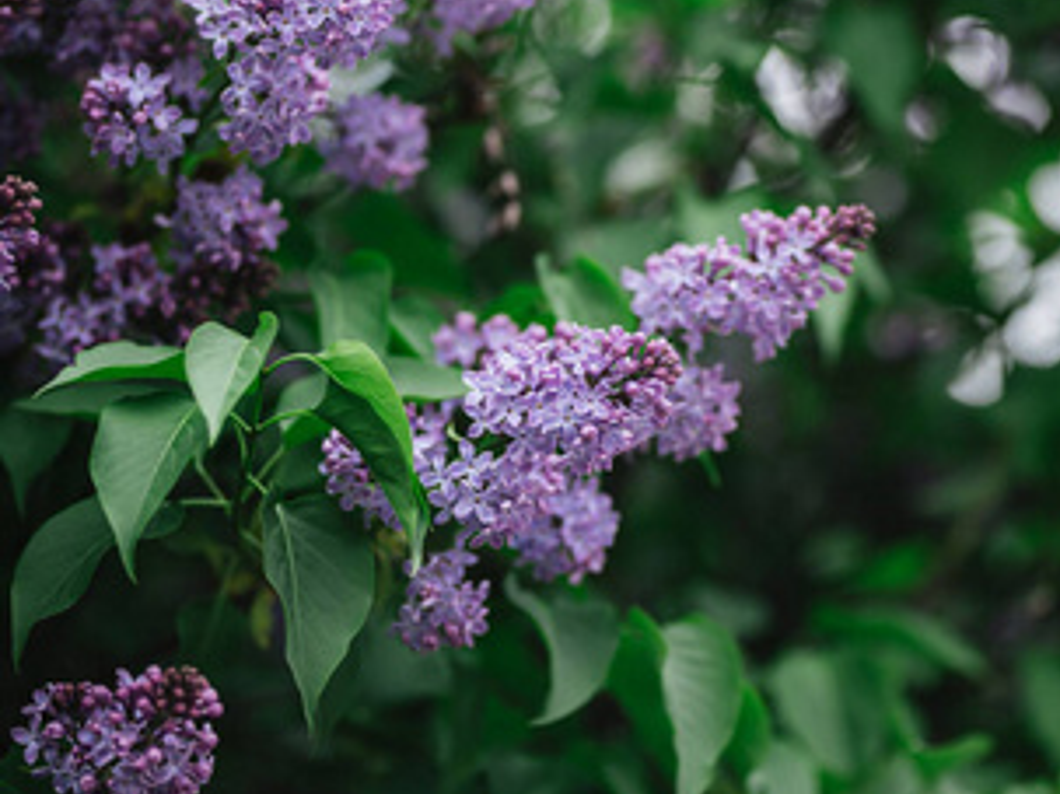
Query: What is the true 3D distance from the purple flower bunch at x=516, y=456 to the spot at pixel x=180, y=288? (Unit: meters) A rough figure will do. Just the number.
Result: 0.16
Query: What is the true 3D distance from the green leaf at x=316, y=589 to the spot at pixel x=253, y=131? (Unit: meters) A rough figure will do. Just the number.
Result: 0.16
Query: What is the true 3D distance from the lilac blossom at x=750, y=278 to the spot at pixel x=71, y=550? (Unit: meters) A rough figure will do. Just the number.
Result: 0.24
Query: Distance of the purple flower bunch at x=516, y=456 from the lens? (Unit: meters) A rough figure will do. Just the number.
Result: 0.78
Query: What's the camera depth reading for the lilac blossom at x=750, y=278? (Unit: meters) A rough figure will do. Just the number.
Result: 0.82
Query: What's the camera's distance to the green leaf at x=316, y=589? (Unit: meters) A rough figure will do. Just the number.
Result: 0.77
